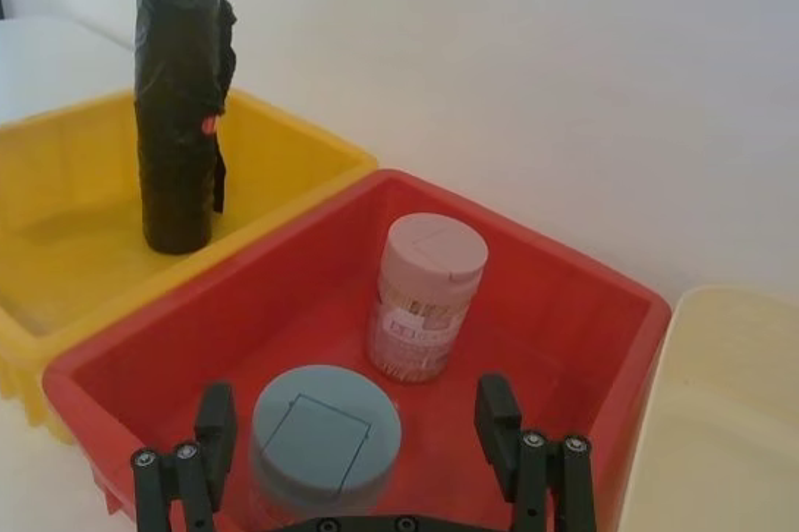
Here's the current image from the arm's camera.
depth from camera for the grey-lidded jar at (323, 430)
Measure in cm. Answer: 18.6 cm
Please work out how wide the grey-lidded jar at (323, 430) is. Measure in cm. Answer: 4.8 cm
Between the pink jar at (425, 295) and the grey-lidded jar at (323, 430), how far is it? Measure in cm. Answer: 10.7 cm
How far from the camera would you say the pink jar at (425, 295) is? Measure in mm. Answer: 273 mm
